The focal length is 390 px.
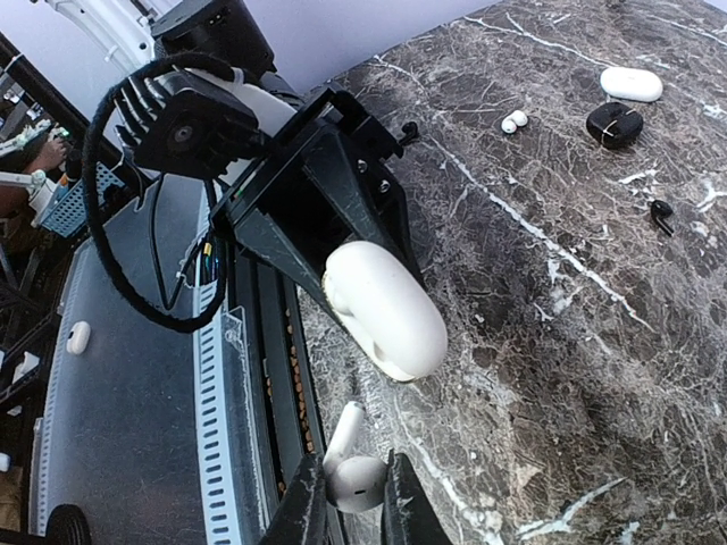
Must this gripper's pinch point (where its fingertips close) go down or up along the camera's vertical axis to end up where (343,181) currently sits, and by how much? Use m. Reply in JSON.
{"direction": "up", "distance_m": 0.090}

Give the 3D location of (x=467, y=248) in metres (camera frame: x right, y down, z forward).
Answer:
(0.091, -0.020, 0.301)

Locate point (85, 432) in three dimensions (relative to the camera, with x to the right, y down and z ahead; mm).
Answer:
(-342, 203, 390)

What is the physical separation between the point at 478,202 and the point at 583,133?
130 mm

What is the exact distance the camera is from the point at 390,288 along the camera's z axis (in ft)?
0.398

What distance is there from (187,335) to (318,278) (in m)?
0.288

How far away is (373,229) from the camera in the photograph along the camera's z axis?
153mm

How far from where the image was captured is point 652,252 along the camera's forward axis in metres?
0.226

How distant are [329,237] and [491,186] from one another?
6.99 inches

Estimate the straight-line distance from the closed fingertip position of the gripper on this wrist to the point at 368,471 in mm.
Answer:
13

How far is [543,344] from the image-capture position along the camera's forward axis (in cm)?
23.6

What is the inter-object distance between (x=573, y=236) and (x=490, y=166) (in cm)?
10.8

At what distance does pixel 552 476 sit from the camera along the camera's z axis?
0.191 metres

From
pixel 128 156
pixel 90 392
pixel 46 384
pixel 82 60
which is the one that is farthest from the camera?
pixel 46 384

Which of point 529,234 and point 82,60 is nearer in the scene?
point 529,234

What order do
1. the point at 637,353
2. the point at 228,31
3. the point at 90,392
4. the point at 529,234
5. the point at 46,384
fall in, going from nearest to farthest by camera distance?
the point at 228,31, the point at 637,353, the point at 529,234, the point at 90,392, the point at 46,384

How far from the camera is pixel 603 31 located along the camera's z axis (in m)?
0.364

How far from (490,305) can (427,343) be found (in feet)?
0.558

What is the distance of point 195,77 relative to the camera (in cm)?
12.3

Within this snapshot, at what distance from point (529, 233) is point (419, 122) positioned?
0.649 ft

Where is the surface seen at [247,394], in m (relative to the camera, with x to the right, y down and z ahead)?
(-0.090, 0.103, 0.313)

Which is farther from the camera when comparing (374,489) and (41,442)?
(41,442)

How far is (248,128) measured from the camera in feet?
0.460

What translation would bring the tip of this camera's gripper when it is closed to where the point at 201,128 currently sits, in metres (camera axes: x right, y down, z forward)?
(-0.055, -0.104, 0.033)

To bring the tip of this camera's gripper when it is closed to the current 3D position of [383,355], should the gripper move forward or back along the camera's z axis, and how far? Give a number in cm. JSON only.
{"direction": "forward", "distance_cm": 4.4}

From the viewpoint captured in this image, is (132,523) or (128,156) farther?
(132,523)

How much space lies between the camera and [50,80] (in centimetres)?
46.1
